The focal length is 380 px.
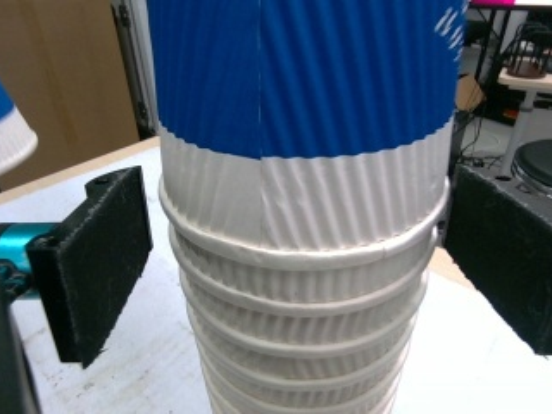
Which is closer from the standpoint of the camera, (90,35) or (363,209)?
(363,209)

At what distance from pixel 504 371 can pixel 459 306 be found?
0.253 ft

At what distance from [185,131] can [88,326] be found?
45 mm

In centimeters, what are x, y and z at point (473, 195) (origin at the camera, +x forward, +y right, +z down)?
(9.5, 5.0, -0.3)

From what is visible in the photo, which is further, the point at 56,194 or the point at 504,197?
the point at 56,194

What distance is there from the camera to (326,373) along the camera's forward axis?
0.100 m

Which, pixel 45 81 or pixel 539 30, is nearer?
pixel 539 30

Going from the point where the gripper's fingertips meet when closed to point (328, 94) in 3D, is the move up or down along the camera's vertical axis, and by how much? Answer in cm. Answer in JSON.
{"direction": "up", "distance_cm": 2.3}

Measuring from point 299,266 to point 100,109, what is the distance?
2.143 meters

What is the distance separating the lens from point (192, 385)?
0.332m

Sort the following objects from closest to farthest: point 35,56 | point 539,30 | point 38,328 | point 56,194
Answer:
point 38,328, point 56,194, point 539,30, point 35,56

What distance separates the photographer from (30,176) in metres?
1.810

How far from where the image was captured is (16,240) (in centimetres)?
7.9

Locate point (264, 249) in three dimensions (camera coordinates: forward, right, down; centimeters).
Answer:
(6.7, -0.2, 0.8)

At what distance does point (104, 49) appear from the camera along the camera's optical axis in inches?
72.73

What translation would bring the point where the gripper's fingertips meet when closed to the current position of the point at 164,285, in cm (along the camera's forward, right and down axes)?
(32.3, -13.6, 8.5)

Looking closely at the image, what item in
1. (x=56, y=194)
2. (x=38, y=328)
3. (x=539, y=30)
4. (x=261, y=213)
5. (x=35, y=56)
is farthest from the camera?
(x=35, y=56)

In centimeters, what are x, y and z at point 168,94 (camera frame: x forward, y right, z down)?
(6.7, -1.9, -2.0)

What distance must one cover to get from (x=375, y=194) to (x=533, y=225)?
0.037 meters

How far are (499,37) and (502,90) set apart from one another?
1.229 ft

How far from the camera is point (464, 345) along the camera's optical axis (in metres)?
0.364

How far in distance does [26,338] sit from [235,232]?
16.30 inches

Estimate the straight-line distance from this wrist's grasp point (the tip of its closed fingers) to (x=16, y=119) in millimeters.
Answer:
194

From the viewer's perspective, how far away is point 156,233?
52.3 cm

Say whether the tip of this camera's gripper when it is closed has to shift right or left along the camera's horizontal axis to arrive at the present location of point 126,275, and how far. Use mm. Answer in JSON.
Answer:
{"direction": "left", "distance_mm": 43}

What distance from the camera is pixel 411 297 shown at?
88 mm

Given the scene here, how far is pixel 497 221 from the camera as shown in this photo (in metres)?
0.087
